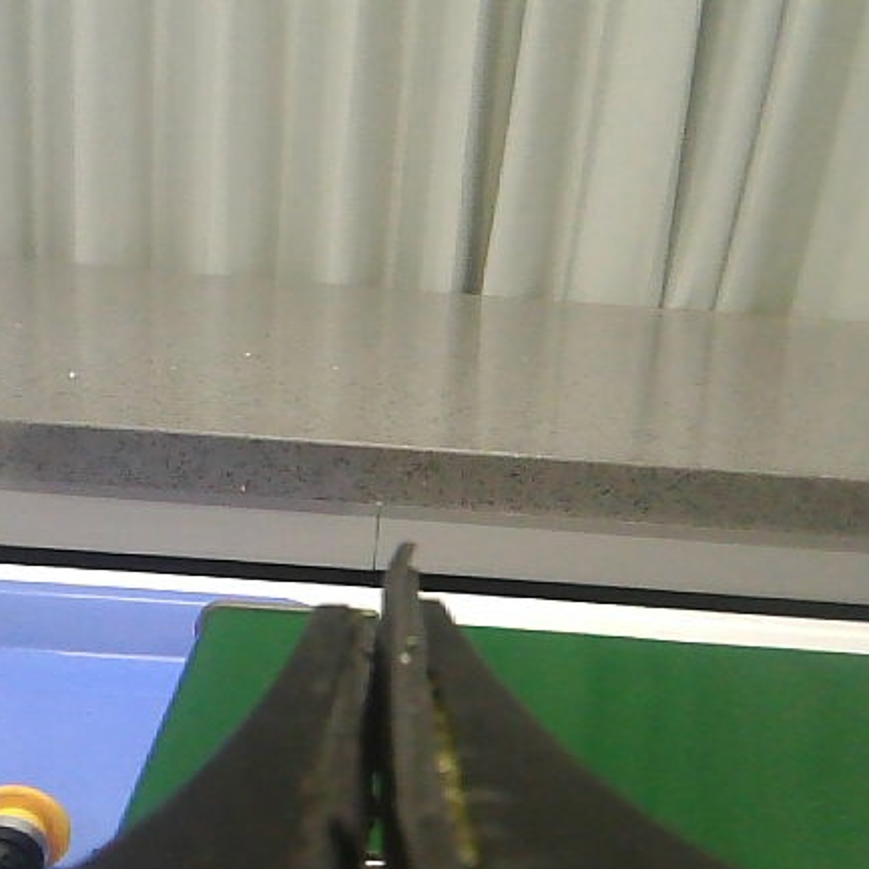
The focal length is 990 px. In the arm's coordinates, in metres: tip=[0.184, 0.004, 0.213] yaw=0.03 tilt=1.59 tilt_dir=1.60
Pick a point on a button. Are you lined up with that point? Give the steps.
Button: pixel (5, 831)
Spot straight below the gripper: below the picture
Error right in the picture ≈ -0.109 m
Error up in the picture ≈ 0.188 m
Picture right, in the arm's axes = (cos(yaw), sin(yaw)) = (cos(0.03), sin(0.03)) = (1.000, 0.030)
Picture up, in the arm's axes = (-sin(yaw), cos(yaw)) = (-0.030, 1.000)
Move = error right × picture right + error up × picture up = -0.109 × (1.000, 0.030) + 0.188 × (-0.030, 1.000) = (-0.115, 0.185) m
Goal = tip + move = (0.184, 0.004) + (-0.115, 0.185) = (0.069, 0.189) m
Distance to move = √((-0.115)² + 0.185²) = 0.218 m
Lined up (within 0.02 m)? 0.218 ≥ 0.02, so no
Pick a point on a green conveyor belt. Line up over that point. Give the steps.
Green conveyor belt: pixel (697, 745)
Spot straight below the gripper: below the picture
Error right in the picture ≈ 0.134 m
Error up in the picture ≈ 0.203 m
Picture right, in the arm's axes = (cos(yaw), sin(yaw)) = (cos(0.03), sin(0.03)) = (1.000, 0.030)
Picture up, in the arm's axes = (-sin(yaw), cos(yaw)) = (-0.030, 1.000)
Move = error right × picture right + error up × picture up = 0.134 × (1.000, 0.030) + 0.203 × (-0.030, 1.000) = (0.128, 0.207) m
Goal = tip + move = (0.184, 0.004) + (0.128, 0.207) = (0.312, 0.211) m
Distance to move = √(0.128² + 0.207²) = 0.243 m
Already lined up (within 0.02 m)? 0.243 ≥ 0.02, so no
